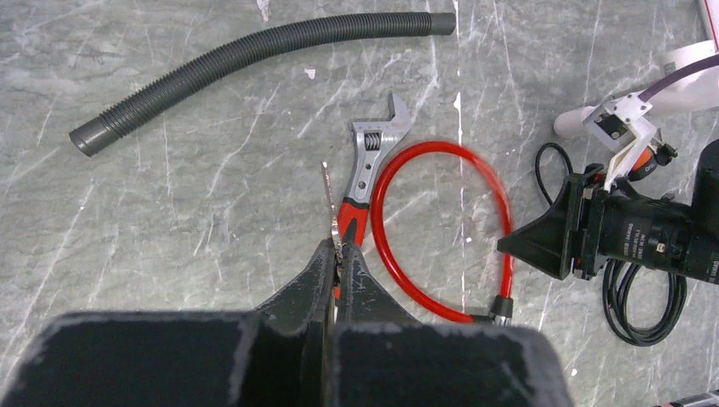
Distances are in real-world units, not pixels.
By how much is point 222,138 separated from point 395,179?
0.604 ft

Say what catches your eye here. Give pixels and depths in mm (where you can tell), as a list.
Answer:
- adjustable wrench [366,178]: 385 mm
- grey corrugated hose [255,55]: 348 mm
- thin metal strip [335,230]

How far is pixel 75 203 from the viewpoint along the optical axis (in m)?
0.31

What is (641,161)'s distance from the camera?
0.51 meters

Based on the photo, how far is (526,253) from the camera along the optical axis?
1.248 feet

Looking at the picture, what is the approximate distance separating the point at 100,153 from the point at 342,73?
0.788ft

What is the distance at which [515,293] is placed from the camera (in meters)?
0.46

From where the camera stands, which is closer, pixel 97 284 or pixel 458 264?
pixel 97 284

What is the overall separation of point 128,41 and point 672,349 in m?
0.81

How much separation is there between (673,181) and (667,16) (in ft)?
0.85

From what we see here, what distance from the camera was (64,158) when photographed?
0.31 metres

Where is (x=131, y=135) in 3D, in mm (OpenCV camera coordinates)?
(-203, -63, 324)

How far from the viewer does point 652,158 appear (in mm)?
517

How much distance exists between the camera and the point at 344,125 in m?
0.39

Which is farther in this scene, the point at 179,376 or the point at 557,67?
the point at 557,67

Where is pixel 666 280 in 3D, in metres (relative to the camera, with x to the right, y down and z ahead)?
(0.467, 0.113, 0.550)

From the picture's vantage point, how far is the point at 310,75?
379 millimetres

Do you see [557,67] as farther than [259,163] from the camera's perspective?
Yes
